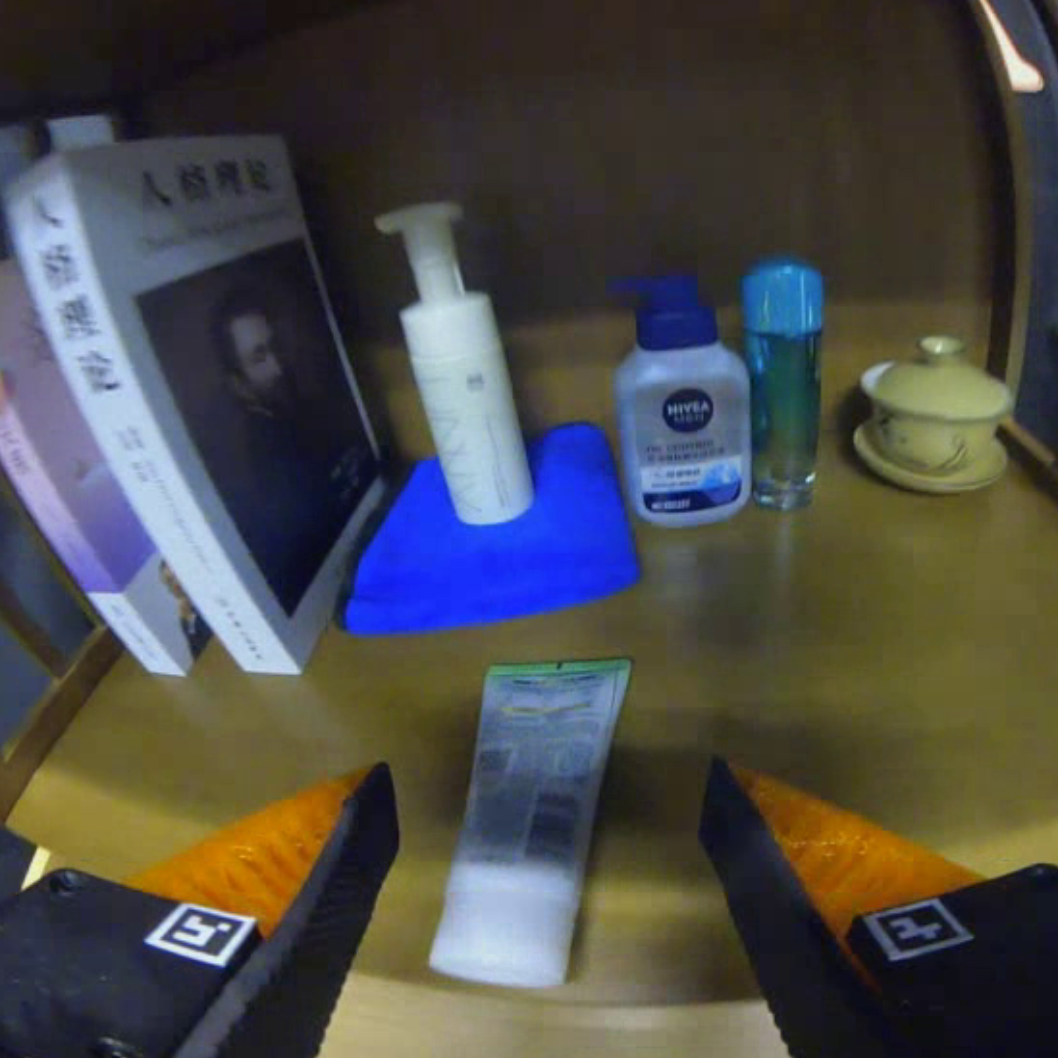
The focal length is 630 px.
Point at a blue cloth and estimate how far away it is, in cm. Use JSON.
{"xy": [444, 571], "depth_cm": 28.0}
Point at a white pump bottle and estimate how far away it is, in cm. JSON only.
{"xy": [453, 336], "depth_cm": 26.1}
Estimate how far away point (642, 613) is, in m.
0.268
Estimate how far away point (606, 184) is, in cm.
29.7
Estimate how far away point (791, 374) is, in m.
0.265
